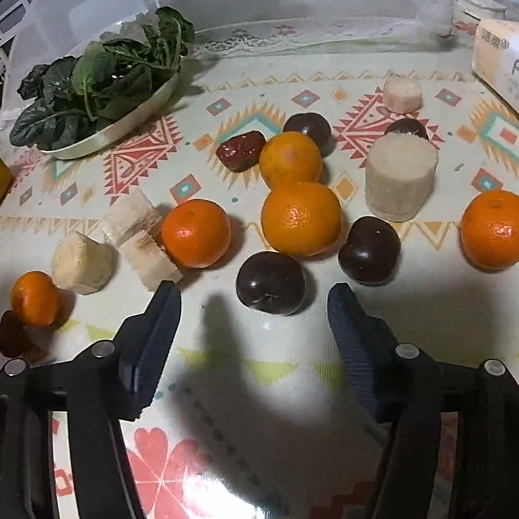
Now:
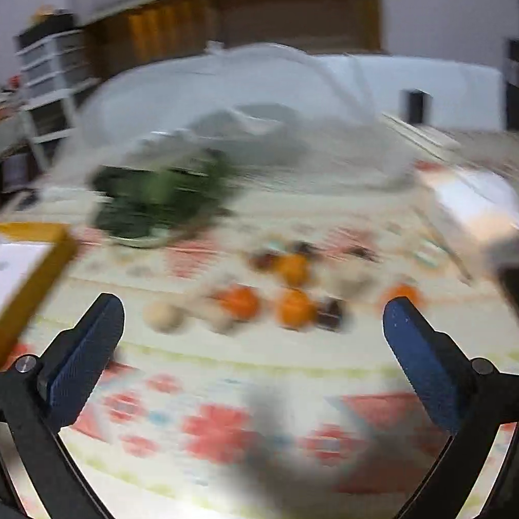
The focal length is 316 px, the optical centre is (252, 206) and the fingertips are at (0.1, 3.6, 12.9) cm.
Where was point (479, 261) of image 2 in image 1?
out of view
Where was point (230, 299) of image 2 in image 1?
[169, 227]
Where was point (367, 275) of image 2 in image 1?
[419, 171]
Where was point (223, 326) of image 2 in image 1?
[164, 277]
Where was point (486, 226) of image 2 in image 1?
out of view
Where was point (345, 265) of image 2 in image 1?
[379, 153]
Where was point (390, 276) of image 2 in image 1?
[457, 174]
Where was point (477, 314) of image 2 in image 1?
out of view
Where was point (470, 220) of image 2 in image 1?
out of view
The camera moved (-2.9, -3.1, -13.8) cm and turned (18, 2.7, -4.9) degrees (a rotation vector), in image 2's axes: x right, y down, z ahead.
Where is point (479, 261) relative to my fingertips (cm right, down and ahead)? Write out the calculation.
Same point in image 1: out of view, so can't triangulate
Estimated depth ≈ 25.0 cm
Right of the camera ≈ 22.3 cm
Down from the camera ≈ 5.4 cm
From the fingertips = (right, down, depth) − fingertips = (22.3, 5.4, 25.0) − (0.1, 3.6, 12.9) = (22.2, 1.8, 12.1) cm
Between the fingers? no
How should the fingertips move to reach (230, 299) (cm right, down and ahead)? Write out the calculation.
Same point in image 1: (169, 227)
Lens distortion: small
Corrected for the turn = (169, 227) rotated by (-18, -2.7, 4.9) degrees = (140, 325)
Parallax in x = 140 − 230 = -90 px
Pixels from centre = 140 − 252 = -112 px
Depth = (focal length × move right − pixels from centre × move ahead) / parallax = (316 × (-2.9) − (-112) × (-13.8)) / (-90) = (-916.4 − 1545.6) / (-90) = -2462 / (-90) = 27.4 cm
Right of the camera ≈ -1.9 cm
Down from the camera ≈ 8.3 cm
From the fingertips = (right, down, depth) − fingertips = (-1.9, 8.3, 27.4) − (0.1, 3.6, 12.9) = (-2.0, 4.7, 14.5) cm
Between the fingers? no
